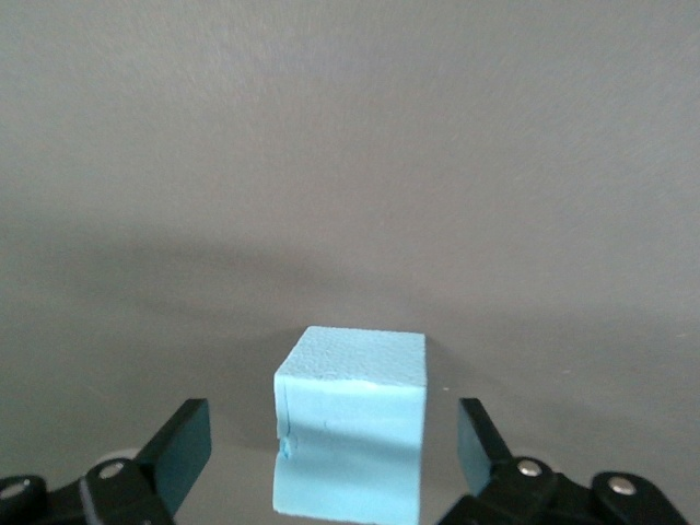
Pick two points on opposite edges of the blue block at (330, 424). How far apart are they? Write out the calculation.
Actual span ≈ 5.3 cm
Opposite edges: (278, 422), (422, 429)
Span in the image = √((422 - 278)² + (429 - 422)²) = 144 px
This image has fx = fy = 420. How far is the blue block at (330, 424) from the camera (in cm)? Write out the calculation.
Distance from the camera = focal length · actual span / span in the image = 420 · 5.3 / 144 = 15.5 cm
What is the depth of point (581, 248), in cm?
19.5
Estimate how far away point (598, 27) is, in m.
0.178
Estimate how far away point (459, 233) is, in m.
0.199
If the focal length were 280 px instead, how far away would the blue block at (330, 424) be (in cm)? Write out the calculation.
Distance from the camera = focal length · actual span / span in the image = 280 · 5.3 / 144 = 10.3 cm
